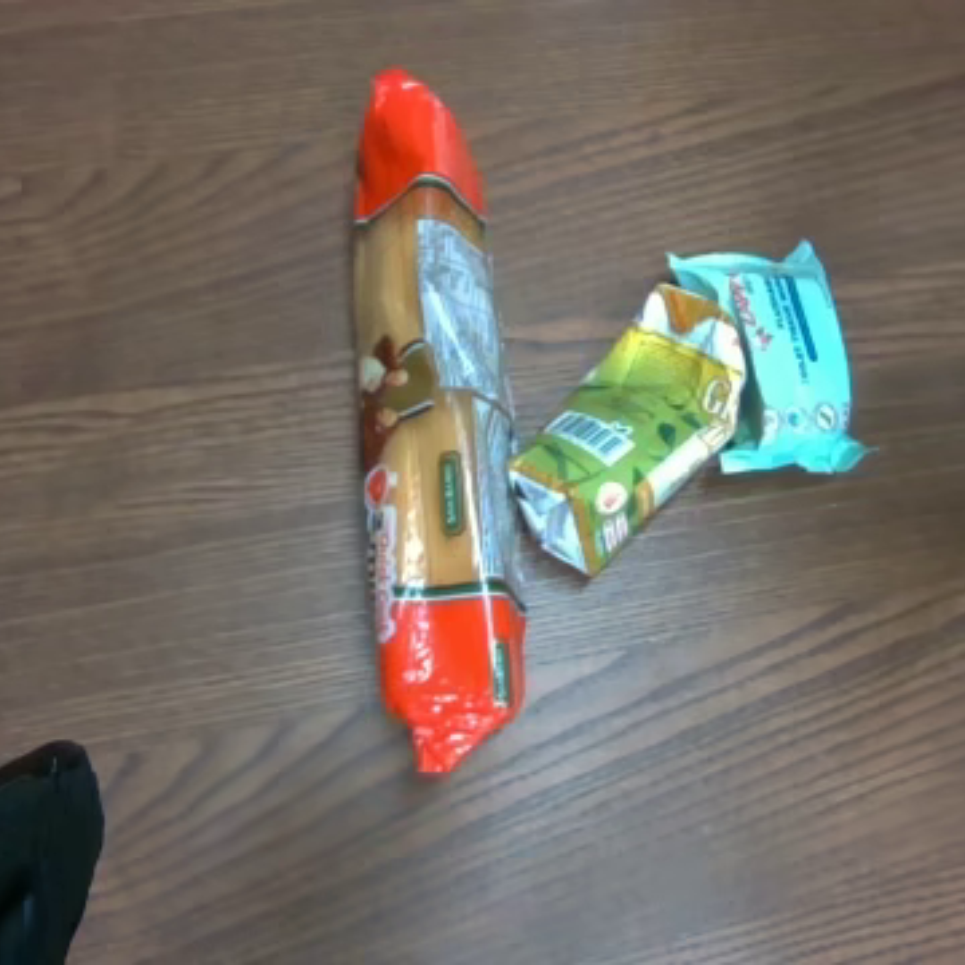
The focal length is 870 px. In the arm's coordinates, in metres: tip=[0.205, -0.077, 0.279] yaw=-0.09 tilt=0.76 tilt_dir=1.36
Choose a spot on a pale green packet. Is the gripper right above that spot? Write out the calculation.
Pale green packet: pixel (794, 411)
Where the gripper would land: (459, 763)
Gap right in the picture ≈ 0.142 m
Gap up in the picture ≈ 0.151 m
Picture right, in the arm's axes = (cos(yaw), sin(yaw)) = (cos(-0.09), sin(-0.09)) = (0.996, -0.090)
Picture up, in the arm's axes = (-sin(yaw), cos(yaw)) = (0.090, 0.996)
Move = gap right · picture right + gap up · picture up = 0.142 · (0.996, -0.090) + 0.151 · (0.090, 0.996) = (0.155, 0.138) m
New position = tip + move = (0.205, -0.077) + (0.155, 0.138) = (0.360, 0.061) m
Distance to move = √(0.155² + 0.138²) = 0.208 m
Lined up (within 0.02 m)? 0.208 ≥ 0.02, so no
